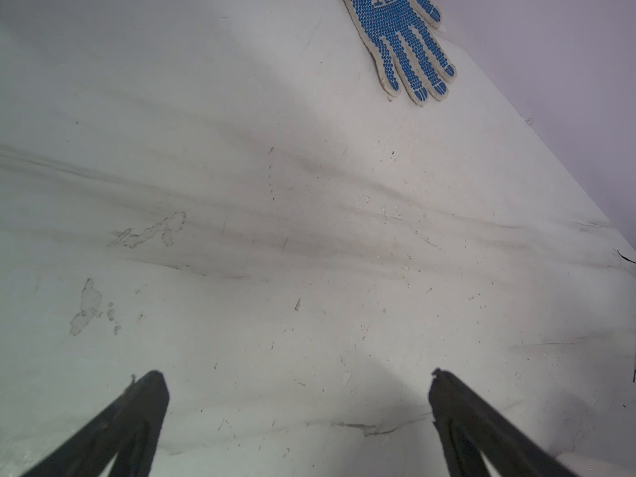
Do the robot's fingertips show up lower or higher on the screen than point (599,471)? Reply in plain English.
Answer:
In the image, the robot's fingertips appear higher than point (599,471).
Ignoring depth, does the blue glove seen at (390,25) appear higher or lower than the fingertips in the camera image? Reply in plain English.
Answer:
The blue glove seen at (390,25) is higher in the camera image.
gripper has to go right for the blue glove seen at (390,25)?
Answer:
Yes.
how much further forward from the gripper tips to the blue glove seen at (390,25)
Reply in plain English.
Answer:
In the gripper's forward direction, the gap from the tips to the blue glove seen at (390,25) measures 12.2 inches.
